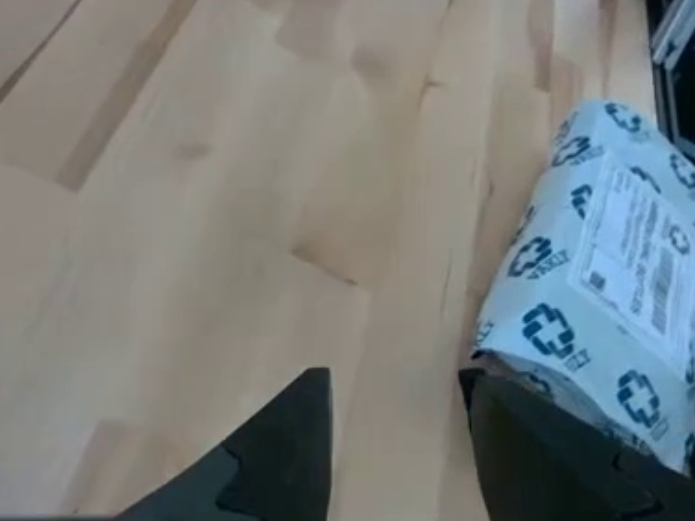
Of the point at <307, 74> and the point at <52, 344>, the one nearer the lens is the point at <52, 344>.
From the camera's viewpoint, the farther of the point at <403, 100> and the point at <499, 43> is the point at <499, 43>.
The camera sees the point at <686, 241> at a depth of 309 mm.
The point at <590, 61> sits 474 mm from the camera.
